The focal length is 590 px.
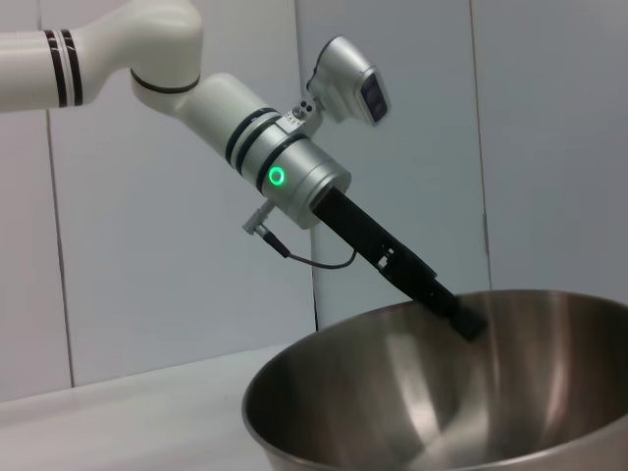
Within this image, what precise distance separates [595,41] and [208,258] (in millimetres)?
623

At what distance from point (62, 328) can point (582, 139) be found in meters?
0.711

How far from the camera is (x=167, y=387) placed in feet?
2.632

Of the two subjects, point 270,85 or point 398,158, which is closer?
point 398,158

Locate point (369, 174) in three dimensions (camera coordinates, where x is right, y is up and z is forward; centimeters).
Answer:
(7.5, 9.6, 90.9)

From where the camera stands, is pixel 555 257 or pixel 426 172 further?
pixel 426 172

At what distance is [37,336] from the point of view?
32.62 inches

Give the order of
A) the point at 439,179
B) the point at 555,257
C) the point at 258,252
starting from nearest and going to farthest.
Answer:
1. the point at 555,257
2. the point at 439,179
3. the point at 258,252

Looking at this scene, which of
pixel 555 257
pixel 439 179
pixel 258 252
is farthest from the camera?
pixel 258 252

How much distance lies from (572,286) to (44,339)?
686mm

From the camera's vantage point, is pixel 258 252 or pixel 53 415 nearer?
pixel 53 415

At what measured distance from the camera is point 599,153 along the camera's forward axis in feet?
1.966

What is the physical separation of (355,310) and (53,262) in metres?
0.460

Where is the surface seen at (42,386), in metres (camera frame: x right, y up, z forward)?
(-0.385, -0.207, 0.831)

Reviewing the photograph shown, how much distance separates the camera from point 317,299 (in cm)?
107.2

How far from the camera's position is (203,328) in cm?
95.1

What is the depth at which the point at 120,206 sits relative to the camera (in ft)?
2.903

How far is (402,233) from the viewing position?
33.91 inches

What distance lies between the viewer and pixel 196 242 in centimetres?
94.6

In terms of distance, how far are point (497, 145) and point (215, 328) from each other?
525 mm

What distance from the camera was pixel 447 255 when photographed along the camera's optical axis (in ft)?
2.596

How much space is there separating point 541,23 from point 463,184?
0.676ft

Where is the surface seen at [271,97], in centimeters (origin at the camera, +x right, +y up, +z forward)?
(-8.4, 23.8, 101.5)
